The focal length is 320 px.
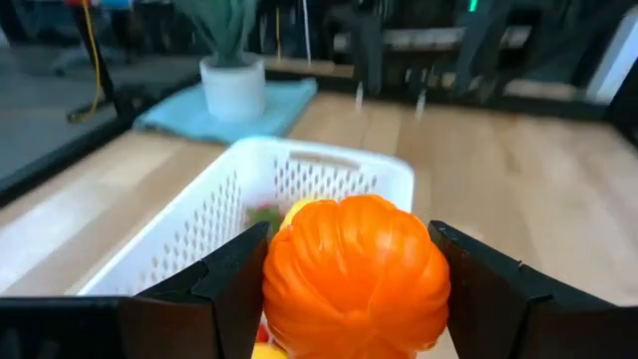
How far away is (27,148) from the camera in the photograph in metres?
1.97

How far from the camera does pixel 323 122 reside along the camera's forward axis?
49.7 centimetres

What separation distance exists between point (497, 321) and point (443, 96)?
54.1 centimetres

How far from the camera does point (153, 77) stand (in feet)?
9.64

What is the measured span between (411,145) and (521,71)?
167 mm

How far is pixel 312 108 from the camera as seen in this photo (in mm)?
538

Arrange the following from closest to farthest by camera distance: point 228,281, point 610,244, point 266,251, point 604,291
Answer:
1. point 228,281
2. point 266,251
3. point 604,291
4. point 610,244

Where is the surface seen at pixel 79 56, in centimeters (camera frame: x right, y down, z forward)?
(-238.3, -124.4, 313.5)

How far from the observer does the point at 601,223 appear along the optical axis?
323 millimetres

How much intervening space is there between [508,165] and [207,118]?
0.42 metres

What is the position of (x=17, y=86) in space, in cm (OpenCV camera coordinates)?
(-264.0, -83.9, 277.4)

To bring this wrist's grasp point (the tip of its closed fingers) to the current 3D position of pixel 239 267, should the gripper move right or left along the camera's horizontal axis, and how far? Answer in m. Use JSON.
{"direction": "left", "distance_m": 0.029}

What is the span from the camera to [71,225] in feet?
1.00

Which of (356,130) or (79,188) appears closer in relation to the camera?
(79,188)

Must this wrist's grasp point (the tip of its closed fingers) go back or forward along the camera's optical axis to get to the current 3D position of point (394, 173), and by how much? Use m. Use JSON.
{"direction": "forward", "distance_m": 0.147}

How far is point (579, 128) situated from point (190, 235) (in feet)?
1.89

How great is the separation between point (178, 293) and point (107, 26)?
405.7 cm

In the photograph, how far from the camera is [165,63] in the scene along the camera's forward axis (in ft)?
10.82

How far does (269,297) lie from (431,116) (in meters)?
0.50

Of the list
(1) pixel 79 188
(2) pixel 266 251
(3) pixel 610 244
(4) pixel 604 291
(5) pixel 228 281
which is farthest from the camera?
(1) pixel 79 188

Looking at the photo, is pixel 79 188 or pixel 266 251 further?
pixel 79 188

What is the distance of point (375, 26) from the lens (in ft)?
0.97

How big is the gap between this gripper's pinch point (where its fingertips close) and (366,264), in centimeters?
3.4

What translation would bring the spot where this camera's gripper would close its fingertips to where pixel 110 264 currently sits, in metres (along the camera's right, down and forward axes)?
(-0.118, 0.023, 0.053)

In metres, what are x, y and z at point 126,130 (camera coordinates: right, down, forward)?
(-0.279, -0.075, 0.456)

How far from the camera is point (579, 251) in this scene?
0.960 feet

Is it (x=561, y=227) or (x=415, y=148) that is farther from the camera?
(x=415, y=148)
